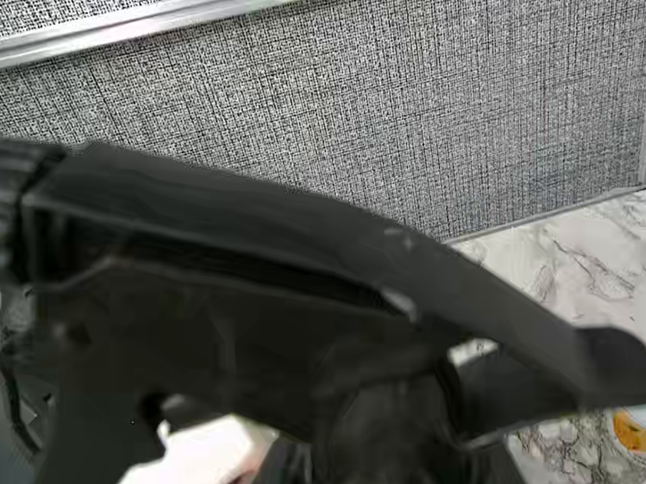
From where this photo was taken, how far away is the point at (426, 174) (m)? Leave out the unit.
0.785
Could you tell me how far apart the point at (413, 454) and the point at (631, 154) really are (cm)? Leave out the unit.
88.5
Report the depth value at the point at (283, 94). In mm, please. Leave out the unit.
696
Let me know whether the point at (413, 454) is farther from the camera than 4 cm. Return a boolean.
true
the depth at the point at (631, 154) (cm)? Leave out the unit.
79.7
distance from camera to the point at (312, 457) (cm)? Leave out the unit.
8.8
